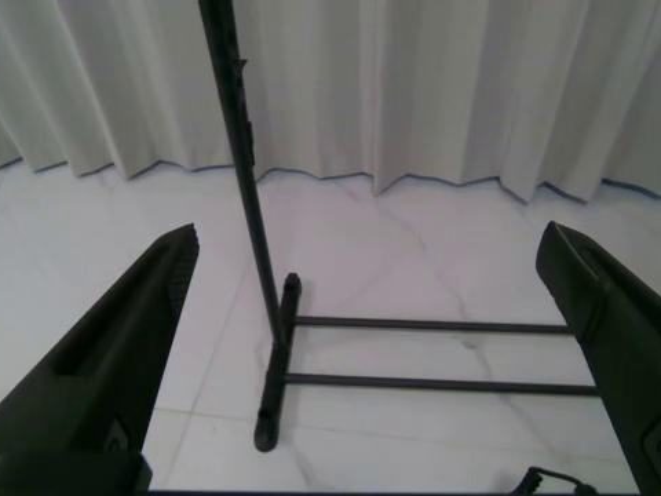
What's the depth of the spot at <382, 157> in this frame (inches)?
About 49.8 inches from the camera.
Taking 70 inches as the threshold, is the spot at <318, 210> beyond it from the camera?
No.
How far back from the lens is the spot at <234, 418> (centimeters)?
84.4 centimeters from the camera.
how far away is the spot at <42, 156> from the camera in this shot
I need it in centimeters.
Around 144.1 centimeters.
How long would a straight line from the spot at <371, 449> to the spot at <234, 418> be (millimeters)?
About 262 millimeters.
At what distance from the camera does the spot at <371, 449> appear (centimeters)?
The depth is 79.1 centimeters.
